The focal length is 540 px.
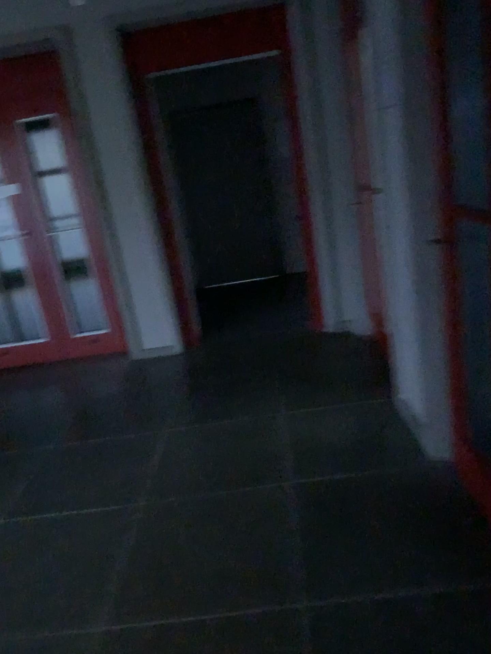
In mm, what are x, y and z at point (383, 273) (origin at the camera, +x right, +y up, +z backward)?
(762, 254, -2980)

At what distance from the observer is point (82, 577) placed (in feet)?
6.68

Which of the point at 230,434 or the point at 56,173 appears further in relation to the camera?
the point at 56,173

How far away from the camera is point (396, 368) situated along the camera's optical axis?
2.97 metres

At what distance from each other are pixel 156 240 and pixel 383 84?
7.47ft

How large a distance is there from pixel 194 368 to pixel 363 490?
6.50 feet

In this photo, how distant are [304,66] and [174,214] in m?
1.45

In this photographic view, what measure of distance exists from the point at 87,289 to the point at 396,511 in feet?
10.8

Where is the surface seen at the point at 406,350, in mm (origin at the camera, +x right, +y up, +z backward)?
(806, -150, -2707)

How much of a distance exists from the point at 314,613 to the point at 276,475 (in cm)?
81

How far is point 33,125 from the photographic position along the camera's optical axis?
4195mm

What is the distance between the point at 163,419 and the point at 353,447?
121cm

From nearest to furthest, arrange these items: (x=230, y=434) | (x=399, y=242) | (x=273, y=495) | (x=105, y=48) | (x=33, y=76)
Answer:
(x=273, y=495) → (x=399, y=242) → (x=230, y=434) → (x=105, y=48) → (x=33, y=76)

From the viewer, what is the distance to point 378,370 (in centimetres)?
342

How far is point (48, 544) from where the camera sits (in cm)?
226

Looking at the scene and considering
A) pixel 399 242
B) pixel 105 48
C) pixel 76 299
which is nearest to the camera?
pixel 399 242

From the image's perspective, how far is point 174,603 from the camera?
184 centimetres

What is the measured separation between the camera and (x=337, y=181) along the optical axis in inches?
156

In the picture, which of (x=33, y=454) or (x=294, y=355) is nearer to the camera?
(x=33, y=454)

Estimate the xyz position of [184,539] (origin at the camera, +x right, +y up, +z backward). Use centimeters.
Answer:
(-24, -86, -214)

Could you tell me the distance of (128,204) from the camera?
13.4 feet

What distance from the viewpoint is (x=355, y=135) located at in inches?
139
